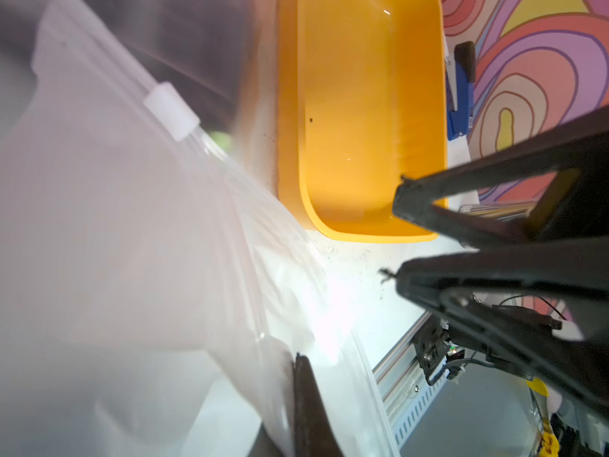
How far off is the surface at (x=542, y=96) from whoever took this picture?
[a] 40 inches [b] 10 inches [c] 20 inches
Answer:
[c] 20 inches
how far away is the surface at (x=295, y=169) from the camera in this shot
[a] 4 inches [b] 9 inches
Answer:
[b] 9 inches
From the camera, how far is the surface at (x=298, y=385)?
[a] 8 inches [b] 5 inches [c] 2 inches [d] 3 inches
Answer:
[d] 3 inches
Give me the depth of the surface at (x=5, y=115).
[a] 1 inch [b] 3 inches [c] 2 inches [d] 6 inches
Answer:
[d] 6 inches
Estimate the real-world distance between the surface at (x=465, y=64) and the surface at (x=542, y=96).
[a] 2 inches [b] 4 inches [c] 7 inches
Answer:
[c] 7 inches
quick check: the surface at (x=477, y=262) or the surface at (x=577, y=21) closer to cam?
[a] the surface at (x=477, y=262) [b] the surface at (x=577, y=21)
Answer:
[a] the surface at (x=477, y=262)
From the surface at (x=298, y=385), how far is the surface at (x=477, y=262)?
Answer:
3 inches
